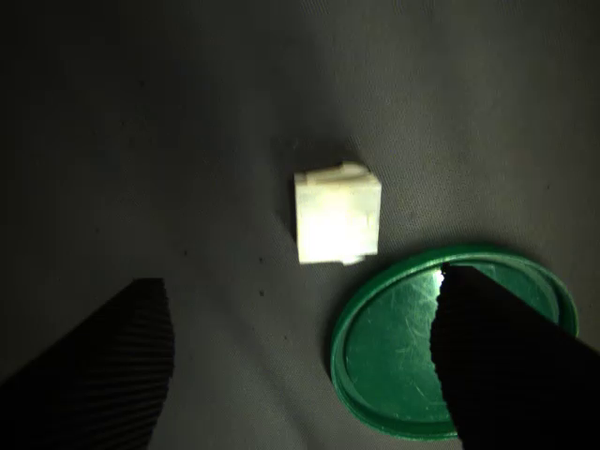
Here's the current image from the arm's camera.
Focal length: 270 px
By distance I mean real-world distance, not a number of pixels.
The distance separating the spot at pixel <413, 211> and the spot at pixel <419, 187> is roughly 0.015 meters.
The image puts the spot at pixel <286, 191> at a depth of 0.133 meters.
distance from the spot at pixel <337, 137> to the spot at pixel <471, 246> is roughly 0.106 meters
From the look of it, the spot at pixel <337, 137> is 0.132 meters from the camera.
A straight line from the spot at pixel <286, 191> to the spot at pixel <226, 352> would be 0.108 meters long.
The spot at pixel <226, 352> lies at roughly 0.148 meters from the camera.
